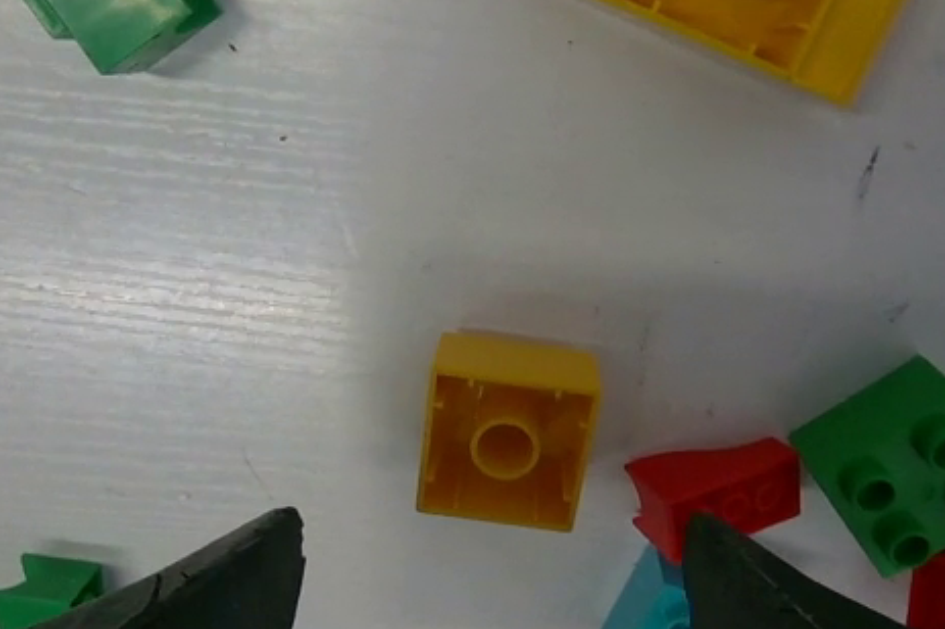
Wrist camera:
Which side of the green brick at x=903, y=460 needs a block so the yellow lego at x=513, y=403 can't slide sideways into it, left or right, from the camera's view?
a. left b. right
-> a. left
If this shot were displayed mirrored, like a selfie preview, is the yellow lego at x=513, y=403 on the right or left of the green brick at x=903, y=460?
a. left b. right
-> b. right
